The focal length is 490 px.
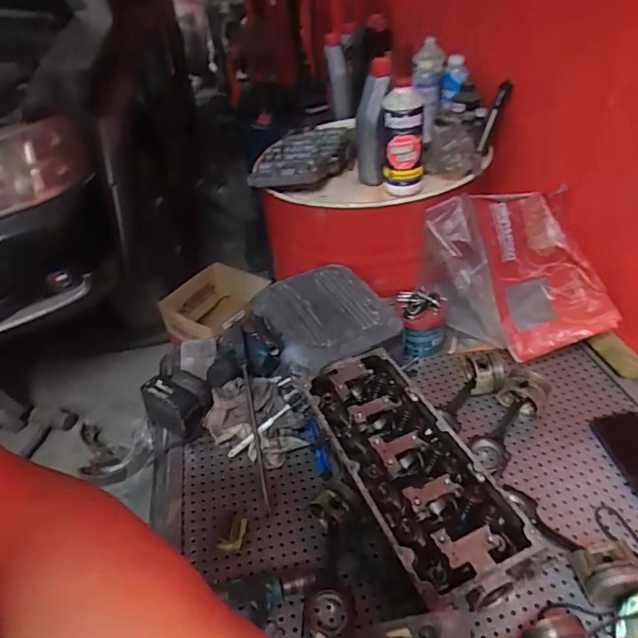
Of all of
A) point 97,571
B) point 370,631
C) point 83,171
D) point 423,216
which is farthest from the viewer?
point 83,171

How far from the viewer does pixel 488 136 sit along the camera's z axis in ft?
3.589

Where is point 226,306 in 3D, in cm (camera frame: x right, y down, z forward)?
(-38.0, -5.3, 202.7)

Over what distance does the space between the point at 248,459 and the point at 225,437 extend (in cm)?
5.8

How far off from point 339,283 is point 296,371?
0.223 metres

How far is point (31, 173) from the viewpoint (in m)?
1.257

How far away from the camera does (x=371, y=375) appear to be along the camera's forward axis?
843 mm

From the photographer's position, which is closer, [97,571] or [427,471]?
[97,571]

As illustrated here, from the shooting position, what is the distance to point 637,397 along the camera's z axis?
2.692 ft

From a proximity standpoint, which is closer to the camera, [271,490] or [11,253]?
[271,490]

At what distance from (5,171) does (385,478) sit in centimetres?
123.9

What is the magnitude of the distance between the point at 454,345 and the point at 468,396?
0.142m

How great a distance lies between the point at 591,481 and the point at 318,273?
600mm

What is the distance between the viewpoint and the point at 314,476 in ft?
2.621

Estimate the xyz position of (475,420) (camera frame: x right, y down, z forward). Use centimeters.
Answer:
(26.9, 17.5, 85.3)

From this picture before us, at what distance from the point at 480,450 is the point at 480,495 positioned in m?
0.153

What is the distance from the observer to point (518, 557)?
565mm

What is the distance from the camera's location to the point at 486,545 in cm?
58.0

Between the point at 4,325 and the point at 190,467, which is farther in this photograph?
the point at 4,325

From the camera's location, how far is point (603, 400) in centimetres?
82.3

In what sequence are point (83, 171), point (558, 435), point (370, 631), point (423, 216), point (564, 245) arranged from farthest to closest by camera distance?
point (83, 171), point (423, 216), point (564, 245), point (558, 435), point (370, 631)

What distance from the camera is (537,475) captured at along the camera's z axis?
2.458ft

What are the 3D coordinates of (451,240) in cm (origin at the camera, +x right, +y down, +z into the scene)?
(26.6, -15.8, 99.2)
